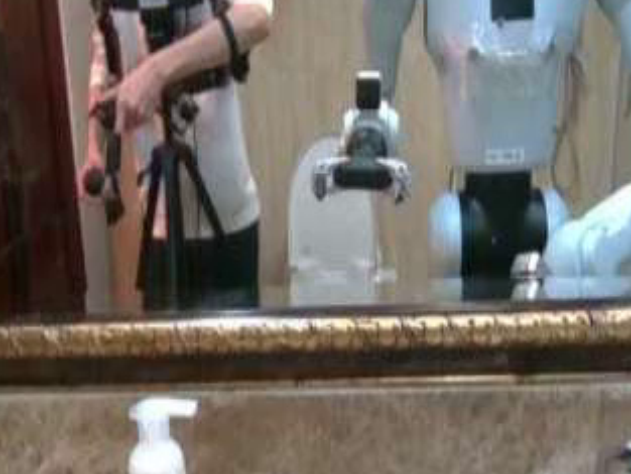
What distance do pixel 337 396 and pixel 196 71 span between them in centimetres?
54.7

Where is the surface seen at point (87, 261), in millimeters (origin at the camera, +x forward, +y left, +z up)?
(2034, 708, -59)

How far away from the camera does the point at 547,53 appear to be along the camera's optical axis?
777mm

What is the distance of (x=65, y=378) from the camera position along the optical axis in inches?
22.42

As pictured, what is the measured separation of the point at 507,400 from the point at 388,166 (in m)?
0.210

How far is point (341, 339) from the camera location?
21.59 inches

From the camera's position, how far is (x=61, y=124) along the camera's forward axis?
6.478ft

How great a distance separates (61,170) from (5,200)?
0.616 feet

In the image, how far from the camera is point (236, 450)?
569 mm

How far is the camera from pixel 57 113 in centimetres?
196.8

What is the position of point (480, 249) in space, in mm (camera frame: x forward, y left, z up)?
(805, -200, -12)

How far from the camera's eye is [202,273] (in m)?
1.199

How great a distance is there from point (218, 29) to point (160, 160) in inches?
9.26

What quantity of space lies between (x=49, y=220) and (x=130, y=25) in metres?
1.043

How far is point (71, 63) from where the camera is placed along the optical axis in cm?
196.5

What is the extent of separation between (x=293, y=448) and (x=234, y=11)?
1.926 ft

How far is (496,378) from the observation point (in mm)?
547

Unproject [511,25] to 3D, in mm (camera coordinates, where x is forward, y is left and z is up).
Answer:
(771, -221, 178)
